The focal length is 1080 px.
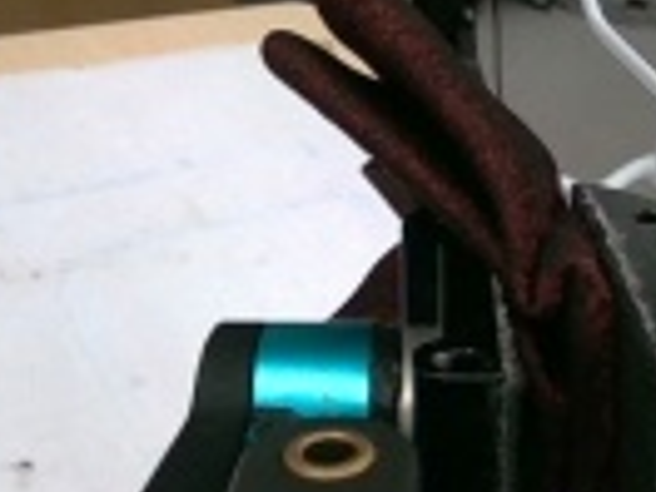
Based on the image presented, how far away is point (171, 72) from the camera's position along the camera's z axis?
666mm

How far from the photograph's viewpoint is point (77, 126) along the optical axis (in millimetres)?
604

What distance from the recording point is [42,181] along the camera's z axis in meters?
0.553

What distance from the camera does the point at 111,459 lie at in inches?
15.83

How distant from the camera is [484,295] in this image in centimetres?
10.1

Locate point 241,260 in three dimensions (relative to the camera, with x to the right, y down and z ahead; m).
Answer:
(-0.039, 0.007, 0.509)

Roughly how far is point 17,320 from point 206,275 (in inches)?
3.29

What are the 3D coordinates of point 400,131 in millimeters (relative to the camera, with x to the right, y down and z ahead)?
(8, -12, 110)

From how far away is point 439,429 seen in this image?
0.279 feet

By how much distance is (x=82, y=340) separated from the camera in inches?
17.92

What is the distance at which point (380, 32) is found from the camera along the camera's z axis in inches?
4.12

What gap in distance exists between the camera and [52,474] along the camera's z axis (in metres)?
0.394

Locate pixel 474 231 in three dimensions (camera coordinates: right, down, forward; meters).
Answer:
(0.015, -0.001, 0.105)
